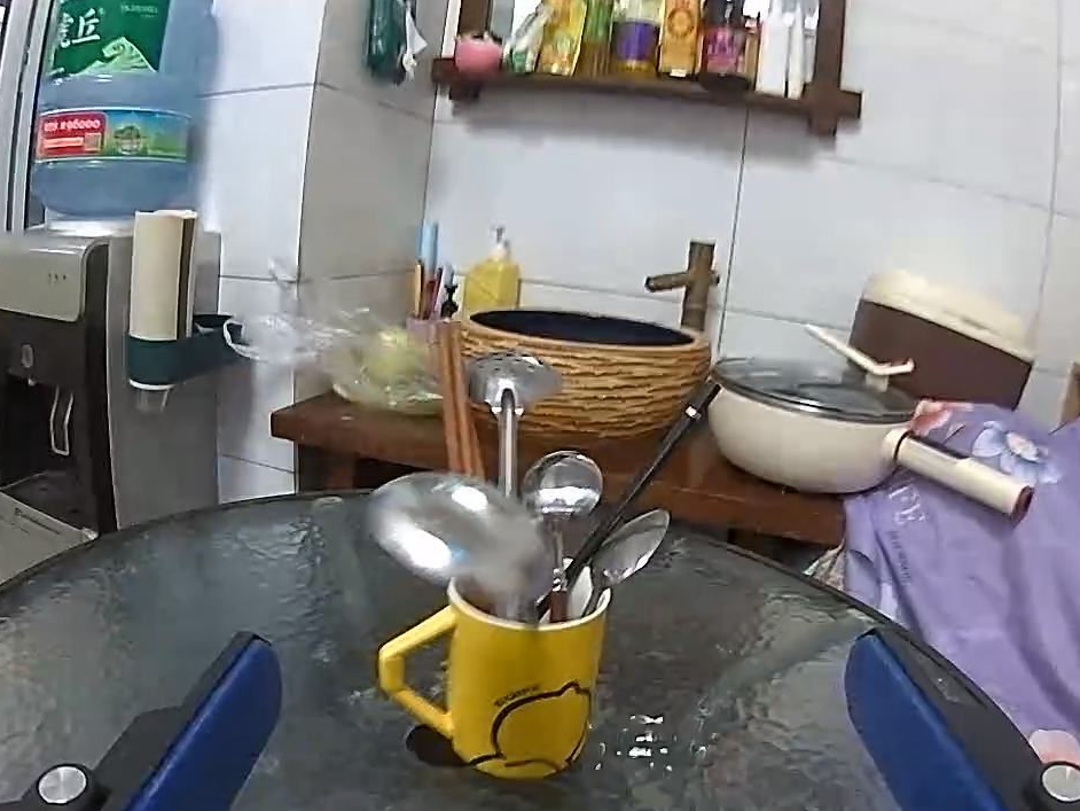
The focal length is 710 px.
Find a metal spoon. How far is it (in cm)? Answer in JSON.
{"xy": [450, 528], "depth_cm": 22.2}
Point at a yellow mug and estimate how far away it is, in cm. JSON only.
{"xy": [519, 683], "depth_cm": 33.6}
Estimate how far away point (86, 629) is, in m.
0.41
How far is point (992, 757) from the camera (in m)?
0.07
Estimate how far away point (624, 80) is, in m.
1.08
